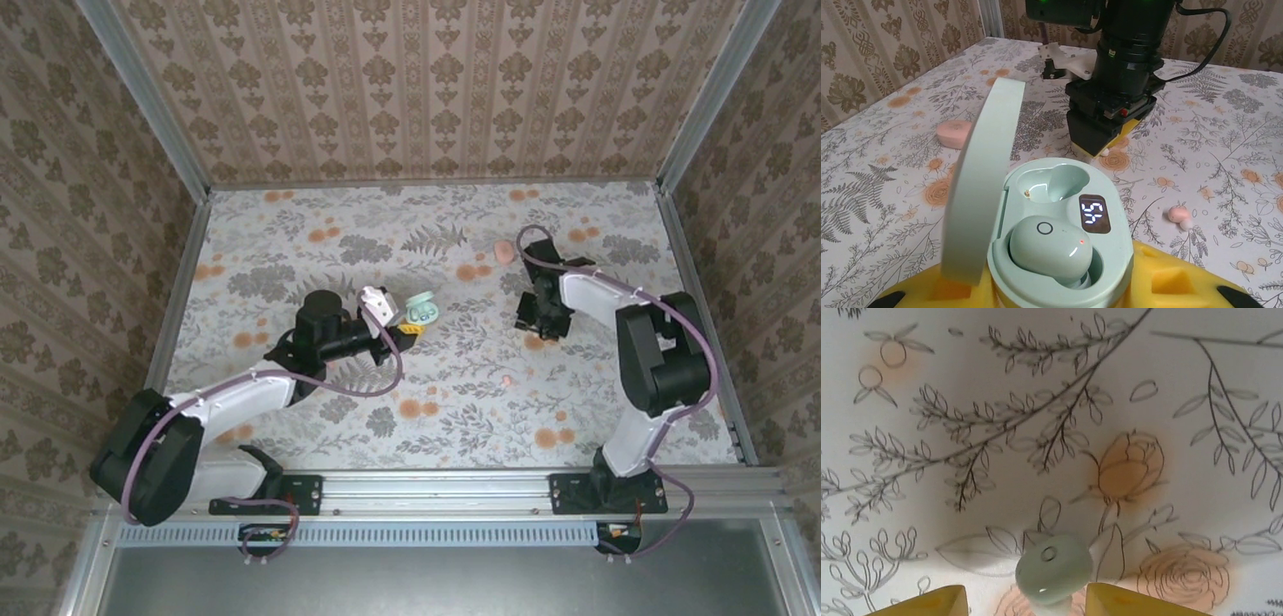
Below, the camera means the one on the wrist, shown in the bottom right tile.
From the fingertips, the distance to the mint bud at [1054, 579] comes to 11 mm.
